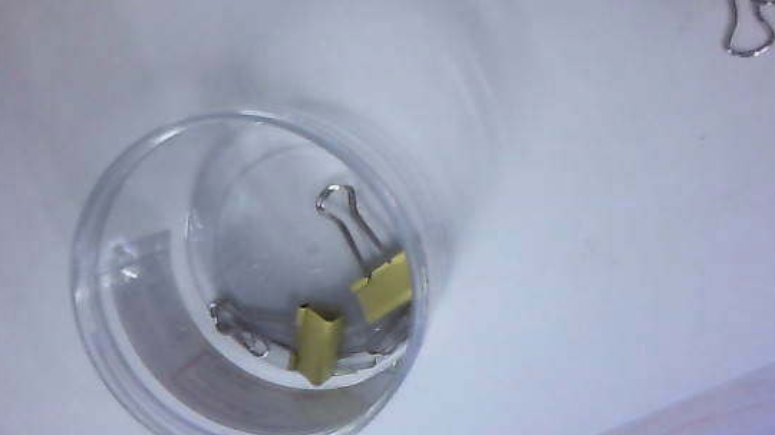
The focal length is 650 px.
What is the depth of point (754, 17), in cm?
19.8
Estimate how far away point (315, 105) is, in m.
0.226
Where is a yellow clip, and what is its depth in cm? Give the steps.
Position in the image: (315, 359)
Endpoints: (294, 342), (336, 349)
Size in pixels = √((336 - 294)² + (349 - 342)²) = 43 px
Actual size ≈ 1.6 cm
Depth = focal length × actual size / size in pixels = 650 × 1.6 / 43 = 24.2 cm
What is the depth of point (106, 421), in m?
0.264
